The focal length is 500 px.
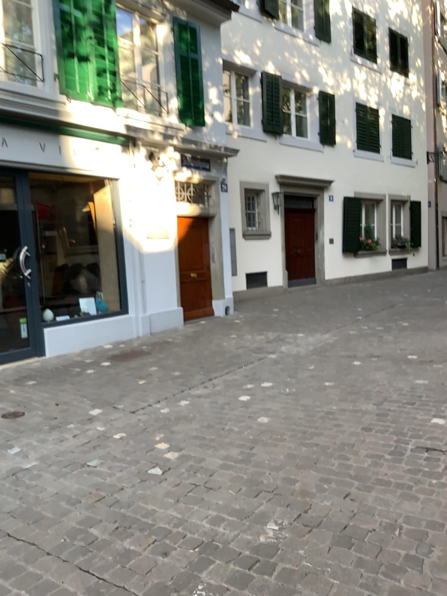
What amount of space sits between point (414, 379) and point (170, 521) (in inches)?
113

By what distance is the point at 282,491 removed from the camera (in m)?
2.66

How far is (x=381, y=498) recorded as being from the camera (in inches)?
98.4

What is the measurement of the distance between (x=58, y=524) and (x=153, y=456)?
0.85 meters

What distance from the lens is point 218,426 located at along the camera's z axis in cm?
377

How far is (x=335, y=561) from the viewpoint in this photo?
6.66 feet

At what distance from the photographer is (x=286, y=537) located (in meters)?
2.22

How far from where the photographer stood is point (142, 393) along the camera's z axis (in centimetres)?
486

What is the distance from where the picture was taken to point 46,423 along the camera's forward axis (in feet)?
13.4

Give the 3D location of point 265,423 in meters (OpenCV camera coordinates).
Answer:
(0.32, 0.99, 3.73)

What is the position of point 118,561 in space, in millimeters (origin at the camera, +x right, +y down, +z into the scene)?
(-449, 1167, 2162)

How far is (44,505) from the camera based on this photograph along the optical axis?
270 centimetres

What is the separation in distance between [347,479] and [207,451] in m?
0.95

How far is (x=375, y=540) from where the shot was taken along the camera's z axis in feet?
7.05

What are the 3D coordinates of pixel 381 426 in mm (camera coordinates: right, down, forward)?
(1109, 937, 3477)
